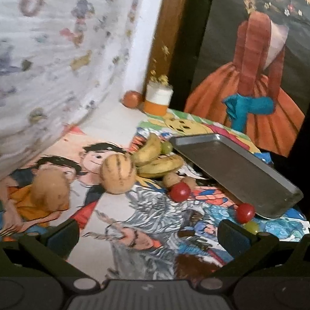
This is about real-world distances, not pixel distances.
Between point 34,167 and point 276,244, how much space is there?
1.017ft

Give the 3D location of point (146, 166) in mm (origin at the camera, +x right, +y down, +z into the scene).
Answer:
(-13, 17, 339)

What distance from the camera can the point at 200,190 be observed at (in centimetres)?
35.2

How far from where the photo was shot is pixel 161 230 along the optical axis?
0.24 meters

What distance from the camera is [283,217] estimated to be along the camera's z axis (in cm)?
31.8

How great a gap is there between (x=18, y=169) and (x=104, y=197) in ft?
0.43

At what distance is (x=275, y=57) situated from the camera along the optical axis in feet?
2.58

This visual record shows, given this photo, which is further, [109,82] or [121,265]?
[109,82]

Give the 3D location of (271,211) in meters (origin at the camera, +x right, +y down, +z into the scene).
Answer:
(0.205, 0.095, 0.328)

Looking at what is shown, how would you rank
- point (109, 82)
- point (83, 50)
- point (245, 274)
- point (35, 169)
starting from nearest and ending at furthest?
point (245, 274)
point (35, 169)
point (83, 50)
point (109, 82)

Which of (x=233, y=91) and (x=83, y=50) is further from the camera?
(x=233, y=91)

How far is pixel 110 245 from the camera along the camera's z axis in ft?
0.67

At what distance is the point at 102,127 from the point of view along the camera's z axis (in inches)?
19.47

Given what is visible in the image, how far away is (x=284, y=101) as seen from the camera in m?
0.86

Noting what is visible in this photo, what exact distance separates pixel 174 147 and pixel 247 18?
74.2cm

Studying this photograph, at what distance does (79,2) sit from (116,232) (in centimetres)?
31.8

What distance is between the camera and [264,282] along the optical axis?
0.158ft

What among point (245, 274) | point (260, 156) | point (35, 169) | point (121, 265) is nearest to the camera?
point (245, 274)

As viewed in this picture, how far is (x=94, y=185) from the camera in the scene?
295 millimetres

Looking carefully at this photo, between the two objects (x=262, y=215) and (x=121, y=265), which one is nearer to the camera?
(x=121, y=265)

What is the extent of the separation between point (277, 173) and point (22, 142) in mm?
500

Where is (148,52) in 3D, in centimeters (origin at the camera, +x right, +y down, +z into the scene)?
(-2.0, -35.4, 68.9)

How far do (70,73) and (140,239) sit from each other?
10.45 inches
